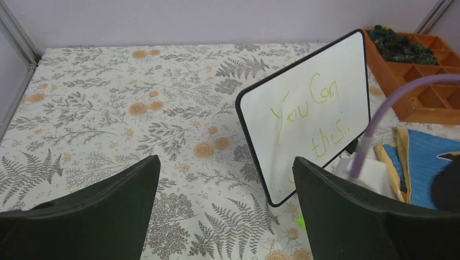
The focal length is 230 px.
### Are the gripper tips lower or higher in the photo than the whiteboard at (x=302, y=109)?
In the photo, the gripper tips appear lower than the whiteboard at (x=302, y=109).

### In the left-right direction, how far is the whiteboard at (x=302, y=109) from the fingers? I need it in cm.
11.6 centimetres right, approximately.

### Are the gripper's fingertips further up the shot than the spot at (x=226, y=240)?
Yes.

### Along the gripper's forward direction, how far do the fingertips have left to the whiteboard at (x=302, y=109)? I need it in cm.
Approximately 18.6 centimetres.

